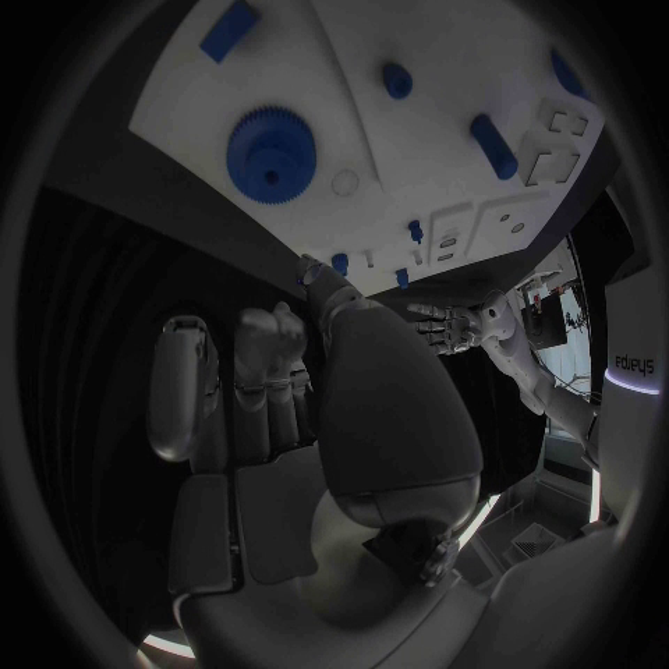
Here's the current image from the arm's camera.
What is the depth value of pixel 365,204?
Depth: 6.3 inches.

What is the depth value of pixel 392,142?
Depth: 3.7 inches.

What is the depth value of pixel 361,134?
Depth: 3.9 inches.

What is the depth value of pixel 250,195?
Depth: 4.5 inches.

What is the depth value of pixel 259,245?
Depth: 7.6 inches.

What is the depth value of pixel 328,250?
Depth: 8.7 inches.

